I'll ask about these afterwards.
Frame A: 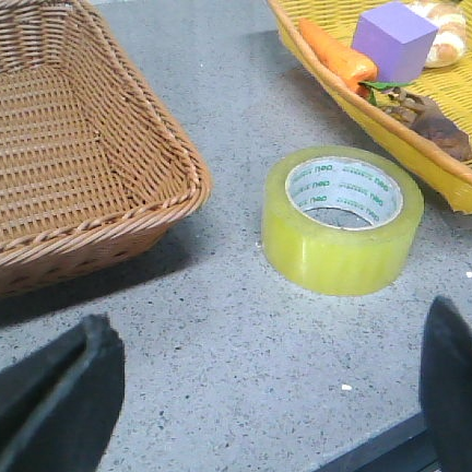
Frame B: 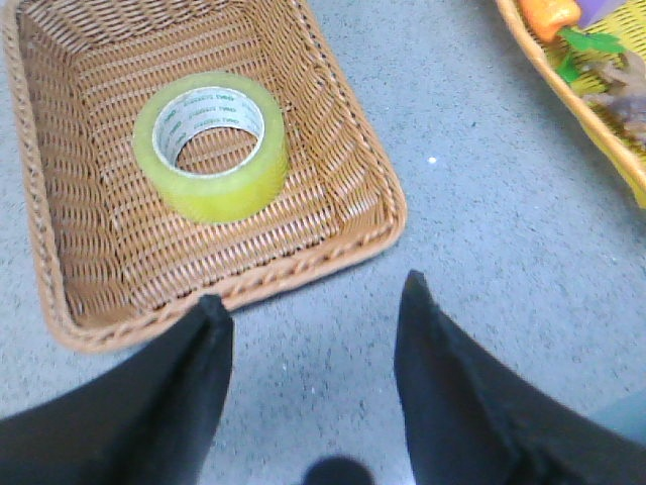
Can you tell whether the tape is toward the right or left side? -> left
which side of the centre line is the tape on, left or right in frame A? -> right
